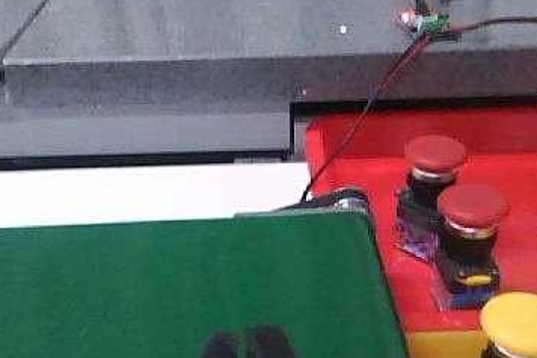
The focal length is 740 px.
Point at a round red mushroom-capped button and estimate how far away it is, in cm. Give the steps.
Position in the image: (478, 206)
Edge pixels: (438, 206), (509, 206)
Size in pixels = 509 - 438 = 71 px
Real size ≈ 3.7 cm
Distance = focal length · real size / size in pixels = 740 · 3.7 / 71 = 38.6 cm
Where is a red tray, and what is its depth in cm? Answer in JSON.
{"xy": [515, 142], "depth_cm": 60.1}
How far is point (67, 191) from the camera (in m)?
0.590
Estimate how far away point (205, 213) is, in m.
0.555
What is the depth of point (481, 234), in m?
0.406
